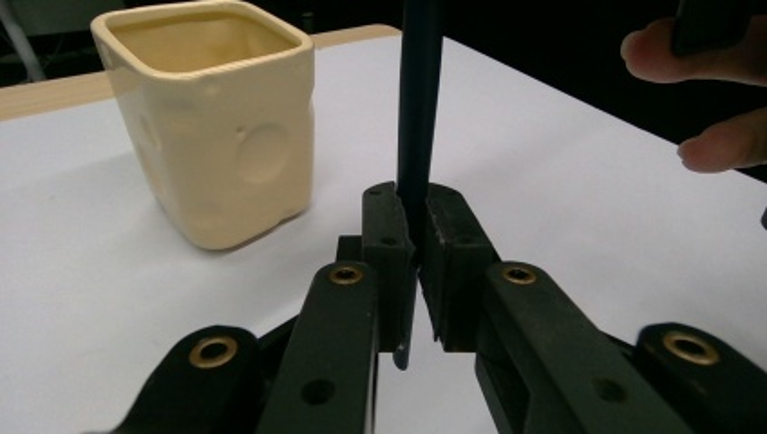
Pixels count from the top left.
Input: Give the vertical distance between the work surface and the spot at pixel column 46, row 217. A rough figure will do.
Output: 0 cm.
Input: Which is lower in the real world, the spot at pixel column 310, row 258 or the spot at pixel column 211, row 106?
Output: The spot at pixel column 310, row 258.
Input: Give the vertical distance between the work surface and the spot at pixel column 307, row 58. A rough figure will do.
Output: 11 cm.
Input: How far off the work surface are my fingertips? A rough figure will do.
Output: 11 cm.
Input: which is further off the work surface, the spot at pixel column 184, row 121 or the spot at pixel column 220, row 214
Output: The spot at pixel column 184, row 121.
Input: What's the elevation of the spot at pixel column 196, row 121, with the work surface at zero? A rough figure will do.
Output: 9 cm.
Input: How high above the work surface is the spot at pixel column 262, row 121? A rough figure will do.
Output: 8 cm.
